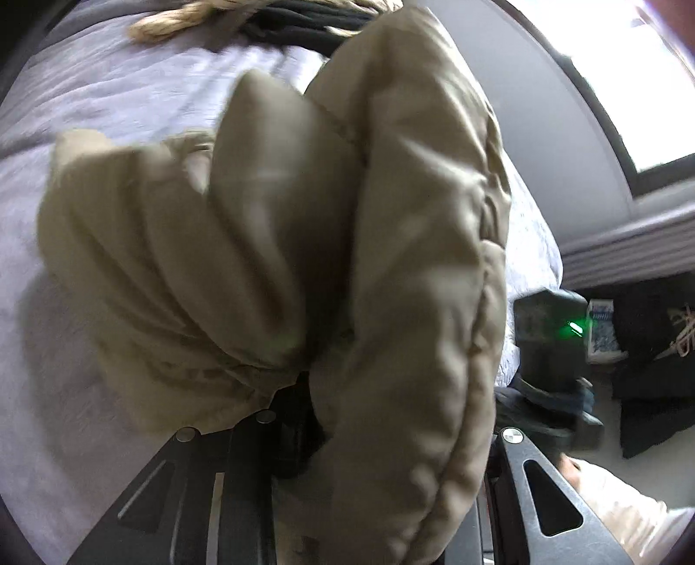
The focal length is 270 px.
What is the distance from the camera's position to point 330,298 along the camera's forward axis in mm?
79

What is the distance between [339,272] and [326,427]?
47 mm

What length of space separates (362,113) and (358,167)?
18mm

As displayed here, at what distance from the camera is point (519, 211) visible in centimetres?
46.4

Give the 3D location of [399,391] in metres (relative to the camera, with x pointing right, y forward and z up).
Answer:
(0.010, 0.051, -0.019)

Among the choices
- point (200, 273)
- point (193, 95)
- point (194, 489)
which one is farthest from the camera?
point (193, 95)

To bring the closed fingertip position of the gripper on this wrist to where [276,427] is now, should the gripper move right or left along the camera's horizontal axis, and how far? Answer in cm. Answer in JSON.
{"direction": "left", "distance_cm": 2.2}

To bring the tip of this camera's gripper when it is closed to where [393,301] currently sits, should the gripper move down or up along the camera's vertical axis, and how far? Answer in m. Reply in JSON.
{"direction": "up", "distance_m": 0.034}

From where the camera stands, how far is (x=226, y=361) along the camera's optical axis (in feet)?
0.322

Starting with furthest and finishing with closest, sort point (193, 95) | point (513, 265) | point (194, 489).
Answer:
1. point (513, 265)
2. point (193, 95)
3. point (194, 489)

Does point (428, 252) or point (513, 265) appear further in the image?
point (513, 265)

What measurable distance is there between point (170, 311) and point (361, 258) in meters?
0.078

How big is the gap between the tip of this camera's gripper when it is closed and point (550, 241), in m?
0.638

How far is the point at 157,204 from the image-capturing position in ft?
0.235

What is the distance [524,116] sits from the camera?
52.2 centimetres

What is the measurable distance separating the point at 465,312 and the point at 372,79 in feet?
0.218

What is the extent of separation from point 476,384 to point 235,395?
0.101 meters

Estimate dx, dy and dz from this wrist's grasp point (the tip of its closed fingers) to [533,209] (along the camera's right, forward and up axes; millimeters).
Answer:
(437, 375, 241)

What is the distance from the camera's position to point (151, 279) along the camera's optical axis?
8.4 centimetres

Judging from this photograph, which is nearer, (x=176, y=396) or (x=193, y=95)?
(x=176, y=396)

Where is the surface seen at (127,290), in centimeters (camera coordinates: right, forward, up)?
(-9.2, 8.3, 0.2)

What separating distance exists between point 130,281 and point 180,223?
0.042 m

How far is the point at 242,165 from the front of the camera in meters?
0.060

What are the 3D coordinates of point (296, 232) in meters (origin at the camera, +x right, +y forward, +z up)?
(-0.014, 0.069, 0.017)

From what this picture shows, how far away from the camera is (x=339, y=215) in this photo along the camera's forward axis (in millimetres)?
71

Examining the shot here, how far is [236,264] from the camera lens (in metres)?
0.068
